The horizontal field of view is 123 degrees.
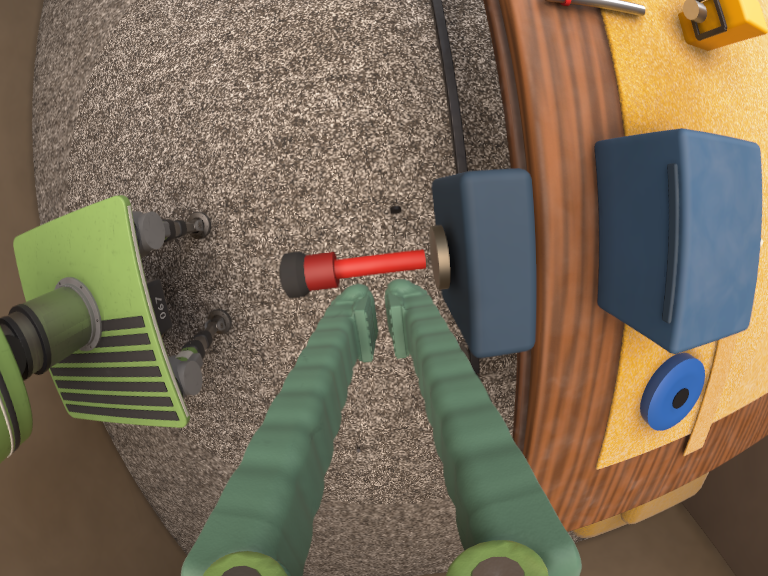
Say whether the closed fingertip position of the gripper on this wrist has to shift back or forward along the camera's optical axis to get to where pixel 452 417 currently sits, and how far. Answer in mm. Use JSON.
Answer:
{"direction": "back", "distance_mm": 135}

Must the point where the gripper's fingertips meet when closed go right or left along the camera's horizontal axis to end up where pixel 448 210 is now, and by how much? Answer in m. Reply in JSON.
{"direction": "right", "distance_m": 0.052}

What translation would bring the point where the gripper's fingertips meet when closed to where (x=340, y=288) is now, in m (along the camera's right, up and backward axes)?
(-0.144, 0.015, -0.959)

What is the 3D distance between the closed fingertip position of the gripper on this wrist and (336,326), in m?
0.055

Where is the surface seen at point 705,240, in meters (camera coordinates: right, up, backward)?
(0.274, 0.041, -0.216)

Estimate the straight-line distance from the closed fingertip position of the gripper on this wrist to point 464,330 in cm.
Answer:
7.0

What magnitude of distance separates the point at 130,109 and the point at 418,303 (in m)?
1.448

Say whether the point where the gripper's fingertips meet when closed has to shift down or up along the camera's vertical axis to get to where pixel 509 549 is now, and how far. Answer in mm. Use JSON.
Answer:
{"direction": "down", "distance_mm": 29}

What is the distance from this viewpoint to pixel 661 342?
0.261 meters

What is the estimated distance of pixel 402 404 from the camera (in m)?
1.314

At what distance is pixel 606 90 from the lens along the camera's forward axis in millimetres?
318

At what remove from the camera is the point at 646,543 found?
4.652 ft

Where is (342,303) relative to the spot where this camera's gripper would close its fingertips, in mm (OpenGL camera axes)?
(-24, 8, 17)

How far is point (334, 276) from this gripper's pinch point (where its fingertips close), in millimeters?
62

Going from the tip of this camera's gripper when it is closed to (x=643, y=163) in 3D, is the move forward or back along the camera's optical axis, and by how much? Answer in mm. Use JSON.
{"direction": "forward", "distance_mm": 22}

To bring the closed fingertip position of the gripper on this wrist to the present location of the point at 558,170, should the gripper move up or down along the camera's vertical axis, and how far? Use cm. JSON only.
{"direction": "up", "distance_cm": 14.7}

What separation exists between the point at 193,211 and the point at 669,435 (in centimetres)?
144.8

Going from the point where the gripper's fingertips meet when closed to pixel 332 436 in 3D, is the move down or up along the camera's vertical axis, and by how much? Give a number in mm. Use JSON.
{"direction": "down", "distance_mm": 39}

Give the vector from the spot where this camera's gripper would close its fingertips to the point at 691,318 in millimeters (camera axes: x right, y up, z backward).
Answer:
(275, -10, -1)

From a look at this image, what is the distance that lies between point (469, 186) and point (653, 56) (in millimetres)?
380
